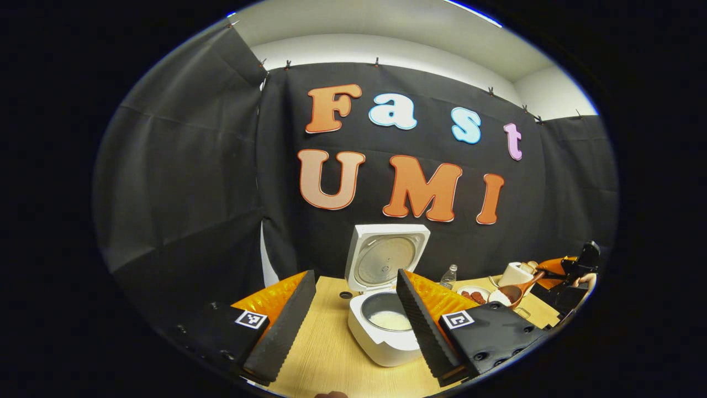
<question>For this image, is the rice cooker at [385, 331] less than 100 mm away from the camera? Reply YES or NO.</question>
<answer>NO</answer>
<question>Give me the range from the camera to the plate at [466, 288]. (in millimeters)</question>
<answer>Around 633 mm</answer>
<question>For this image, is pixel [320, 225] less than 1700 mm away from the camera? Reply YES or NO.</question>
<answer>YES</answer>
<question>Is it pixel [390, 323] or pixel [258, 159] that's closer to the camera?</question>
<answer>Pixel [390, 323]</answer>
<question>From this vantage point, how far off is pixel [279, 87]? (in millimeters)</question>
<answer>Around 751 mm</answer>
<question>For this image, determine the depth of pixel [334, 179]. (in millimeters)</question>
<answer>Around 796 mm</answer>
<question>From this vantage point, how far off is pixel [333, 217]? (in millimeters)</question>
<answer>Around 830 mm</answer>
